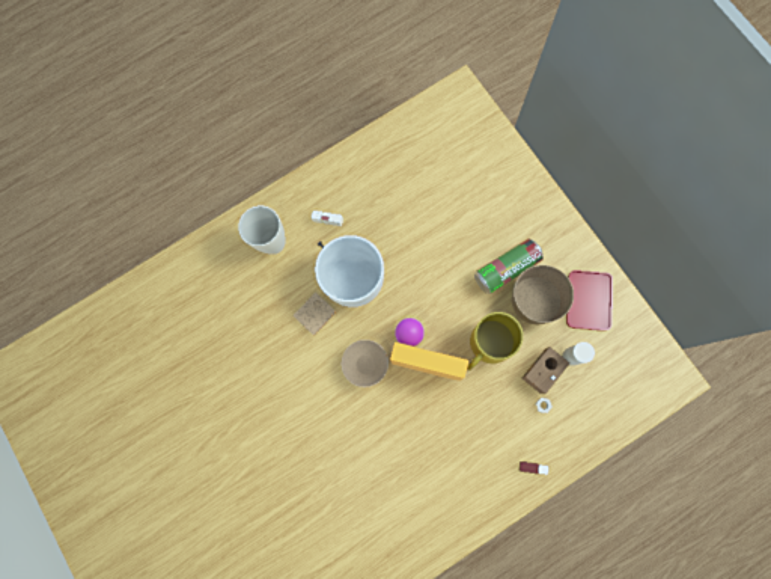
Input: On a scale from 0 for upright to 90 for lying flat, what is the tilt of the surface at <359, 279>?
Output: 90 degrees
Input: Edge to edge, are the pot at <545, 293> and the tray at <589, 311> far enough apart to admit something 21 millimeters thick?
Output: no
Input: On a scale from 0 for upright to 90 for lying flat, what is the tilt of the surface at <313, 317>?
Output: 90 degrees
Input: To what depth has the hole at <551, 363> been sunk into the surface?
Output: 38 millimeters
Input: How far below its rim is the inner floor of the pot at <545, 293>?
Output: 69 millimeters
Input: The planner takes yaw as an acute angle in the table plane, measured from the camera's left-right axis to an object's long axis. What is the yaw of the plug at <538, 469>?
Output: 8 degrees
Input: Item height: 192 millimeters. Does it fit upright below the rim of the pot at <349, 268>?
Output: no
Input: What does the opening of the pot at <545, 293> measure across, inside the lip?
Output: 108 millimeters
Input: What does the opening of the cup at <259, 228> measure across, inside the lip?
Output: 76 millimeters
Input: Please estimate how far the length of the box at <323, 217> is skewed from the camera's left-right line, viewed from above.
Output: 11 degrees
